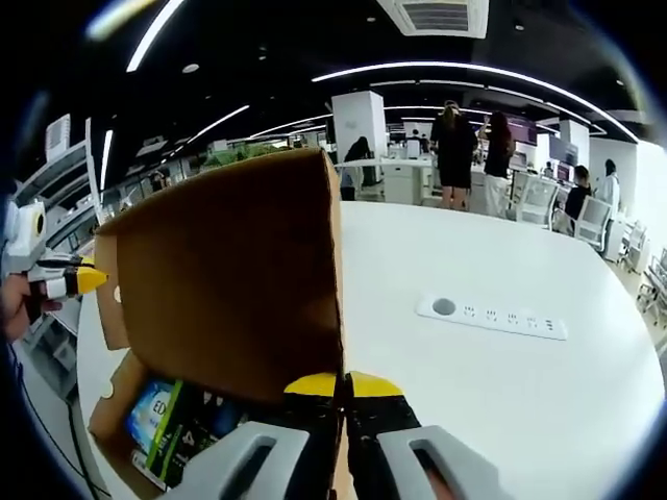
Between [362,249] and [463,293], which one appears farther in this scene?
[362,249]

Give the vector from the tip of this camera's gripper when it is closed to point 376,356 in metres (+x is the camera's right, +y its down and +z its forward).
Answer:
(0.035, 0.062, 0.148)

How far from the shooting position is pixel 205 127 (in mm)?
4098

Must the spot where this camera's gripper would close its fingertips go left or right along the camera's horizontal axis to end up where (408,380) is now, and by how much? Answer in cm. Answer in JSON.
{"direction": "right", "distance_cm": 6.9}

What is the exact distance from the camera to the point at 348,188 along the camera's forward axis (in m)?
3.930

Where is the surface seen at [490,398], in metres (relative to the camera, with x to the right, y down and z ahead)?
(0.179, 0.157, 0.188)

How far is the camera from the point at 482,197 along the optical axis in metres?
2.114

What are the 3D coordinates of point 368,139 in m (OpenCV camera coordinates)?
(0.624, -3.097, 4.585)

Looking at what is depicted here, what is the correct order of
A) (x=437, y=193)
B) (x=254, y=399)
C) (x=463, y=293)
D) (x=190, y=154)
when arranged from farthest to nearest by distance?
(x=190, y=154), (x=437, y=193), (x=463, y=293), (x=254, y=399)

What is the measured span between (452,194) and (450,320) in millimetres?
2449

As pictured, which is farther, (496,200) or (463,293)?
(496,200)

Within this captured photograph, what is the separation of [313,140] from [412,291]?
5.844 meters

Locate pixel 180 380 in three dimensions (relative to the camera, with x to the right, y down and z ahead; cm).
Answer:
(-17.0, 11.8, 16.4)

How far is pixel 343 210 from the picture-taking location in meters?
0.859

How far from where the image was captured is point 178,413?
13.5cm

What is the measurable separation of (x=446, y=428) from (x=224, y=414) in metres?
0.224

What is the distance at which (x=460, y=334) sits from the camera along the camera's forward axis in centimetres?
28.4

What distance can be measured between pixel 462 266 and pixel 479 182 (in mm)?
2329

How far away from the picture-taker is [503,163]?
69.19 inches

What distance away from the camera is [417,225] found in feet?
2.162

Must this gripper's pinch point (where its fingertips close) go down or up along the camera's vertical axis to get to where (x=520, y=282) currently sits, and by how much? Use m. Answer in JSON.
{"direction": "up", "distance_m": 0.025}

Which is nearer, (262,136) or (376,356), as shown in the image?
(376,356)

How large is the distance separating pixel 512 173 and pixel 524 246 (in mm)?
2937

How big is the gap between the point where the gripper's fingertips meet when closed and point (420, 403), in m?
0.149

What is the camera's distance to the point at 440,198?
2614 millimetres

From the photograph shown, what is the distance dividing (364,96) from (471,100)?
9.602 ft

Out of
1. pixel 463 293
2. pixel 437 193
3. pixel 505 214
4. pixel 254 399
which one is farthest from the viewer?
pixel 437 193
